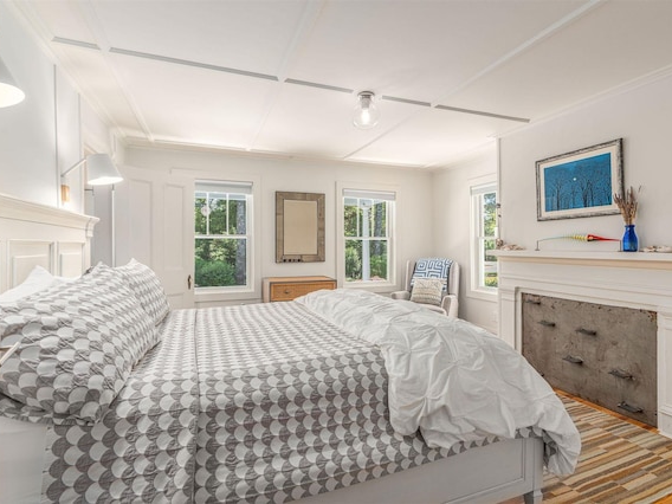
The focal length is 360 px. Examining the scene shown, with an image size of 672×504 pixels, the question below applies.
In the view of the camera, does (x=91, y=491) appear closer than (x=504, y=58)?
Yes

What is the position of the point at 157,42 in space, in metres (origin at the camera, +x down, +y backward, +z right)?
(-1.24, -2.15, -1.05)

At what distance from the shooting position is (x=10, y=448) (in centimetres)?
105

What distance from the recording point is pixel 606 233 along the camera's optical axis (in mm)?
2789

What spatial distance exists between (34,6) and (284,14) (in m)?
1.27

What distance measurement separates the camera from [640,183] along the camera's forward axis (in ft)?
8.34

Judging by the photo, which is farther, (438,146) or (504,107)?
(438,146)

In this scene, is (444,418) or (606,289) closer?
(444,418)

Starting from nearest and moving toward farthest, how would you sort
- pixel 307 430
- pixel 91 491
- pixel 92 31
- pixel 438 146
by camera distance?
1. pixel 91 491
2. pixel 307 430
3. pixel 92 31
4. pixel 438 146

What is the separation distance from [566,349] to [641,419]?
26.6 inches

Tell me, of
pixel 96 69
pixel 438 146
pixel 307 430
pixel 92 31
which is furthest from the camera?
pixel 438 146

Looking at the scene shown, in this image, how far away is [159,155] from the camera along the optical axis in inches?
169

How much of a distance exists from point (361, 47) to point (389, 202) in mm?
3389

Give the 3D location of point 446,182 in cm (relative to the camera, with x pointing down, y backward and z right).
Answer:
(-103, -528, 165)

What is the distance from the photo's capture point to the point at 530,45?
6.97 ft

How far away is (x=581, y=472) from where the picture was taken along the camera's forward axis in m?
1.94

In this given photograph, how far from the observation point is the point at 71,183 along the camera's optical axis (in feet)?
8.62

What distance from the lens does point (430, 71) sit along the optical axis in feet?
8.04

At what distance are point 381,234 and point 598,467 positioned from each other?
152 inches

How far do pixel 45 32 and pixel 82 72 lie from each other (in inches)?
19.6

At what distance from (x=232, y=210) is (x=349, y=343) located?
353 cm

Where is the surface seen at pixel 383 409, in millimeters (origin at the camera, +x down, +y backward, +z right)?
(646, -1461, 197)

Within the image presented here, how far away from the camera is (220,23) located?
1967mm
